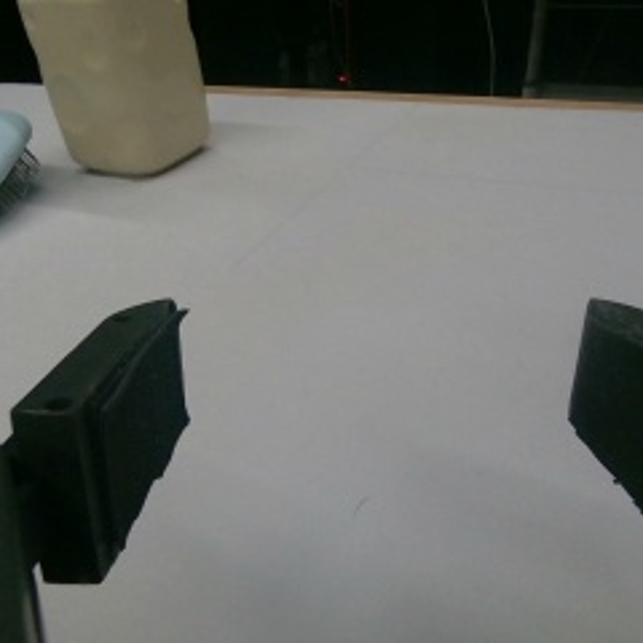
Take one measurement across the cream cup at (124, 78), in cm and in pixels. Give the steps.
Physical size ≈ 9.6 cm
Edges: (49, 96), (198, 62)
Size in the image = √((198 − 49)² + (96 − 62)²) = 153 px
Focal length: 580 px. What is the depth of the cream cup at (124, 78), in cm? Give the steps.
Depth = focal length × physical size ÷ size in the image = 580 × 9.6 ÷ 153 = 36.4 cm
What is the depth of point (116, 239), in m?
0.309
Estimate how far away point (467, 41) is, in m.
1.620
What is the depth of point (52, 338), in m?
0.238
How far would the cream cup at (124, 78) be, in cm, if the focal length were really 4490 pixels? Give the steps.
Depth = focal length × physical size ÷ size in the image = 4490 × 9.6 ÷ 153 = 281.7 cm
